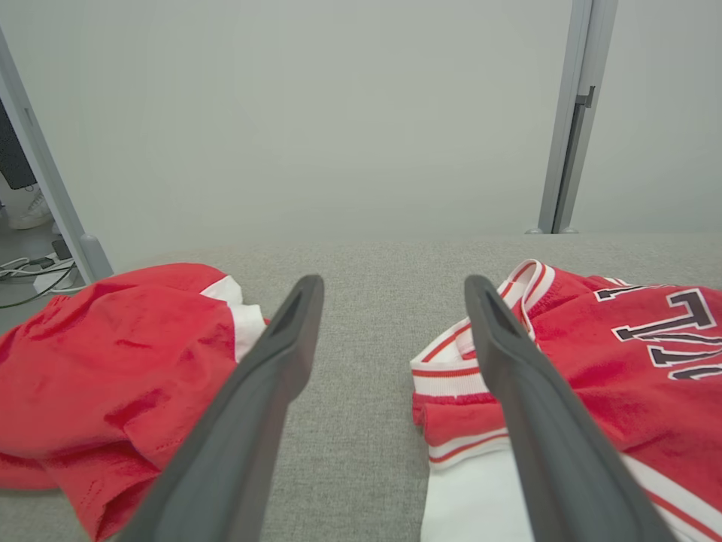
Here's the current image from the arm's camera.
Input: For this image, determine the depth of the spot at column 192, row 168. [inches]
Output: 30 in.
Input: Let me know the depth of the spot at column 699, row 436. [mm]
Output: 147 mm.
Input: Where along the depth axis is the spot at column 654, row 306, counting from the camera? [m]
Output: 0.23 m.
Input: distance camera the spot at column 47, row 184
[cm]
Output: 82 cm.
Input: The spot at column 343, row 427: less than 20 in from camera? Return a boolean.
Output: True
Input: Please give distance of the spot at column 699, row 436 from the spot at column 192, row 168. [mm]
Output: 818 mm.
